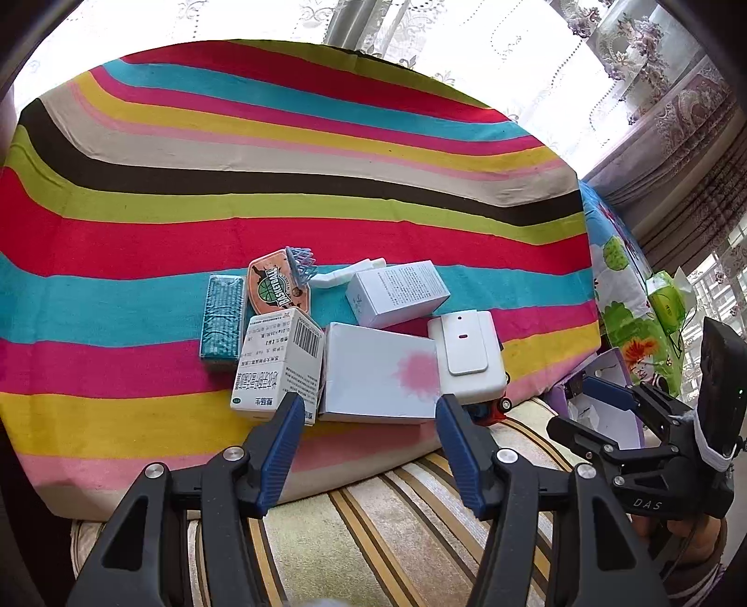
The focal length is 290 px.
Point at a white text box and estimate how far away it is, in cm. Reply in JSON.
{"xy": [397, 292], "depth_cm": 23.7}
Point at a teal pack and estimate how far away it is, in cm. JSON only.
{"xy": [223, 315], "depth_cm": 18.4}
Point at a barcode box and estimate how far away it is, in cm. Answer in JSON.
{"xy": [280, 362], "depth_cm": 16.0}
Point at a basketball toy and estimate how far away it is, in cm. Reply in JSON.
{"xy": [280, 285], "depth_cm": 22.5}
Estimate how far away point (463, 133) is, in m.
0.50
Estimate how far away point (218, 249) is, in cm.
23.8
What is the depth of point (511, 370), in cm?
29.2
